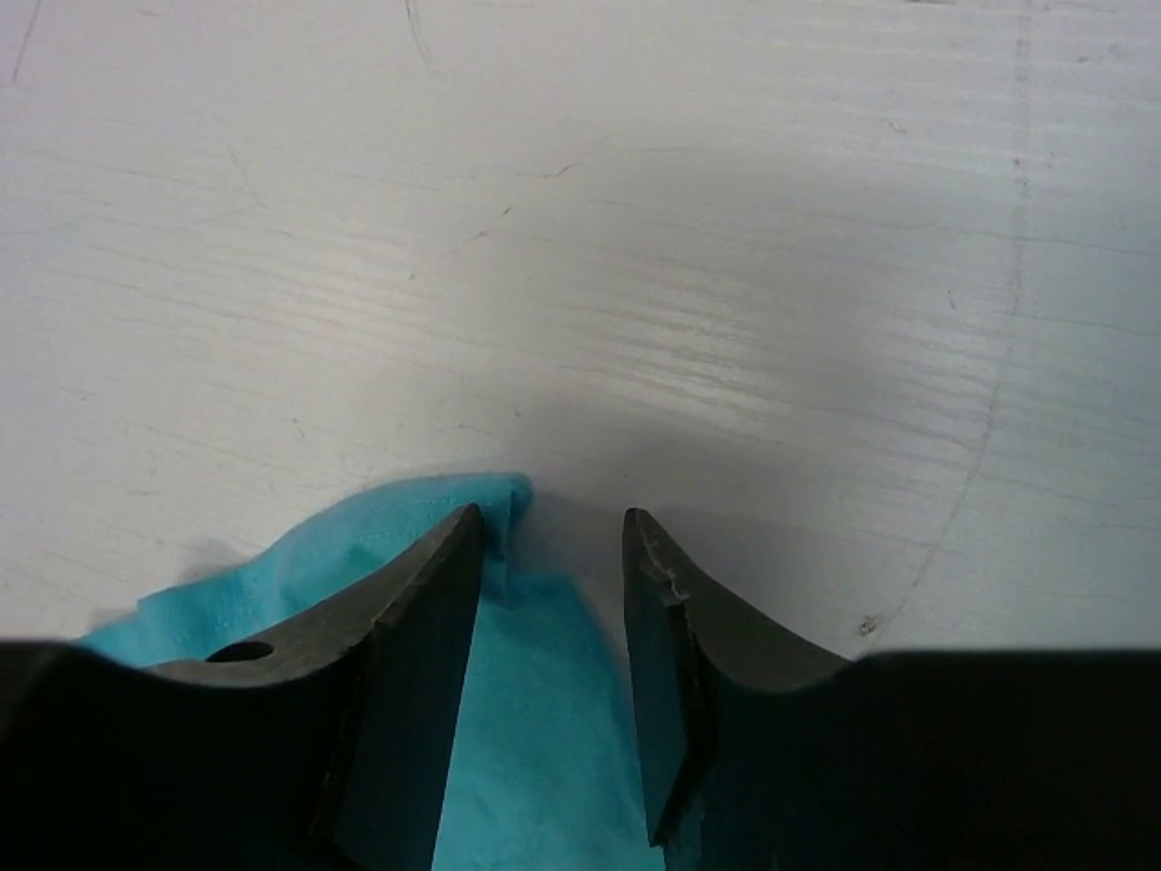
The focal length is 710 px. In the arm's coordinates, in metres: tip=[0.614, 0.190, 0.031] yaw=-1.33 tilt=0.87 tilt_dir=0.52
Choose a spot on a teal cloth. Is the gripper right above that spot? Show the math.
Teal cloth: at (541, 779)
Spot straight below the gripper: (558, 521)
Offset right in the image ≈ -0.004 m
Offset up in the image ≈ -0.060 m
Image right, in the arm's axes = (cos(yaw), sin(yaw)) = (cos(-1.33), sin(-1.33)) = (0.238, -0.971)
Image up, in the arm's axes = (-sin(yaw), cos(yaw)) = (0.971, 0.238)
Move = offset right × image right + offset up × image up = -0.004 × (0.238, -0.971) + (-0.060) × (0.971, 0.238) = (-0.059, -0.010) m
Goal = tip + move = (0.614, 0.190) + (-0.059, -0.010) = (0.555, 0.180) m
Length of the move = √((-0.059)² + (-0.010)²) = 0.060 m
Lined up (within 0.02 m)? 0.060 ≥ 0.02, so no
